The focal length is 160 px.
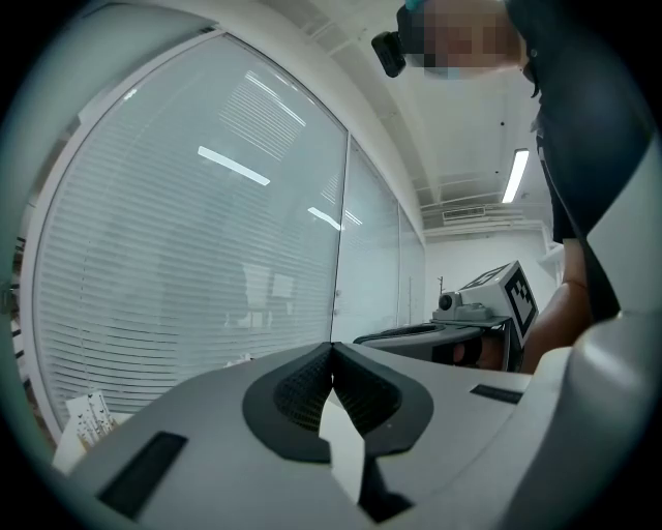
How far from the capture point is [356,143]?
108.2 centimetres

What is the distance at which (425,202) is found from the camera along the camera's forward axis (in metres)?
3.068

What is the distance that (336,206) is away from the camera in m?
0.838

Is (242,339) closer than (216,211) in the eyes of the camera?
No

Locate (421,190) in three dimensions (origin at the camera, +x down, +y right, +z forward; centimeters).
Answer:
(-155.5, 186.1, 279.8)

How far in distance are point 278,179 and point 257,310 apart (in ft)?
1.668

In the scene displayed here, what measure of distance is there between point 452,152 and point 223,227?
309.8 cm

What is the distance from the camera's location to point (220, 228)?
409 millimetres

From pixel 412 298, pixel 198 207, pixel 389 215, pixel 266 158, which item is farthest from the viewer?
pixel 412 298

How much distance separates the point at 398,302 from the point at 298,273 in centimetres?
131.4

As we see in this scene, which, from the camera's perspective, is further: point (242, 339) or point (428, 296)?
point (428, 296)

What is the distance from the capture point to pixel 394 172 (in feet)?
5.827

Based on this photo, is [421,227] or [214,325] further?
[421,227]

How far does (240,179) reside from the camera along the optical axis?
0.450 m

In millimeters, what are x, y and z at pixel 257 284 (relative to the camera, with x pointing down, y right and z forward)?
(62, -253, 497)

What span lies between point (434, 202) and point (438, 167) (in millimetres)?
939

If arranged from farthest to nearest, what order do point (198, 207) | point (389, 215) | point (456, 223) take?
point (456, 223) → point (389, 215) → point (198, 207)

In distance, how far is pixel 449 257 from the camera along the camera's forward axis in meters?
2.978

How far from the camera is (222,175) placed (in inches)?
15.83

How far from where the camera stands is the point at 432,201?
295.7 cm

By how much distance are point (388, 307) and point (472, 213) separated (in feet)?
9.679

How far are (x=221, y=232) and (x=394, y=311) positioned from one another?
4.967 feet

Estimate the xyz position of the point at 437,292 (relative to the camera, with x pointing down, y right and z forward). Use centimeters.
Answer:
(55.9, 220.4, 288.8)
